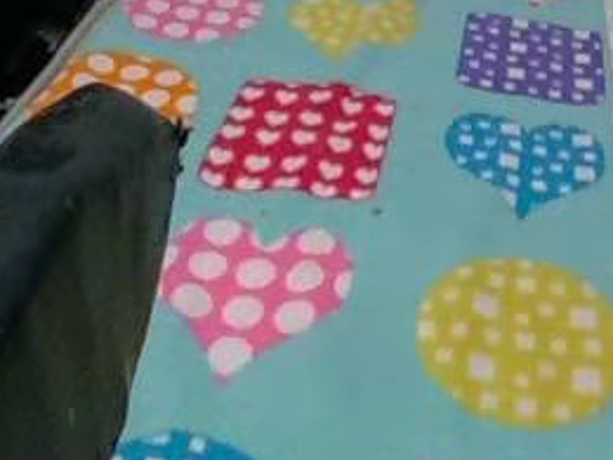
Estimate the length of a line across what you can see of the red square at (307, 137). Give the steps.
Real size ~ 13.0 cm
Endpoints: (218, 131), (387, 144)
Apparent size = sqrt((387 - 218)**2 + (144 - 131)**2) = 169 px
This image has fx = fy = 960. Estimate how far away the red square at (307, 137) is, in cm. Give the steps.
Distance from the camera = focal length * real size / apparent size = 960 * 13.0 / 169 = 73.8 cm
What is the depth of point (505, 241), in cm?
66.6
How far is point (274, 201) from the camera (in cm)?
67.5
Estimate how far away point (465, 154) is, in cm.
74.2
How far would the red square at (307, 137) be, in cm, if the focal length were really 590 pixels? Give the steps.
Distance from the camera = focal length * real size / apparent size = 590 * 13.0 / 169 = 45.4 cm
